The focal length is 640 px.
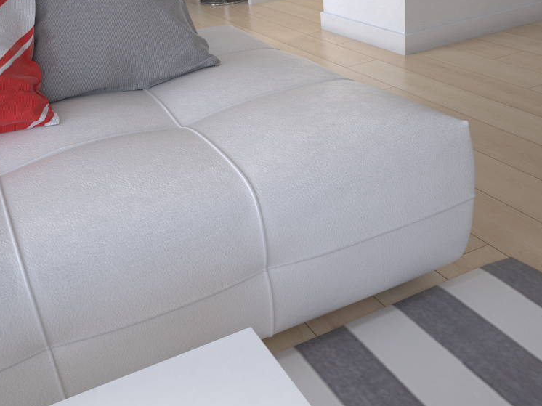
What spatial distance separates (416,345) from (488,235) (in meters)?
0.48

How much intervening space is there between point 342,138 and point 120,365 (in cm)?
60

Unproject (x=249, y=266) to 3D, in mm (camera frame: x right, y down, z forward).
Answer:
(-40, 117, 1195)

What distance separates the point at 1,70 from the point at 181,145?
0.47 m

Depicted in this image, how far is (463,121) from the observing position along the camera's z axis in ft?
4.36

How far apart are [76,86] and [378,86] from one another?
1534 mm

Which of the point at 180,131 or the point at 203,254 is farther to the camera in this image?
the point at 180,131

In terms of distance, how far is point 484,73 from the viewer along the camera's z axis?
278cm

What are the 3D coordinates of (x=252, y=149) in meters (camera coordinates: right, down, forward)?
(-0.04, -0.10, 1.26)

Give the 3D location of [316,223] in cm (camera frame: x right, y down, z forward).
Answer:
(9, 4, 122)

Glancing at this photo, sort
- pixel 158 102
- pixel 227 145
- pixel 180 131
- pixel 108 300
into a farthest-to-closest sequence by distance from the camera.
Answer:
pixel 158 102, pixel 180 131, pixel 227 145, pixel 108 300

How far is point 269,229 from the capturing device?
1.18 metres

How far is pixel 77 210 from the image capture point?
3.61 feet

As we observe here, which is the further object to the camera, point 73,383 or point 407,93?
point 407,93

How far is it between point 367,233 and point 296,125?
26 centimetres

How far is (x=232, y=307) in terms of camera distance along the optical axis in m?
1.21

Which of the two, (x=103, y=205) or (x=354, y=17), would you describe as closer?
(x=103, y=205)

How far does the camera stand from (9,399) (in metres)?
1.07

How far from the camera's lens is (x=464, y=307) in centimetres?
142

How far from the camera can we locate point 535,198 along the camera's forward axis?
1827mm

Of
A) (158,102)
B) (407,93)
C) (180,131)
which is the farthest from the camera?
(407,93)

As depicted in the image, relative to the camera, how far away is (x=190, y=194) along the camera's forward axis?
1.14 meters

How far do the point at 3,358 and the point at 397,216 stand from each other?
773mm
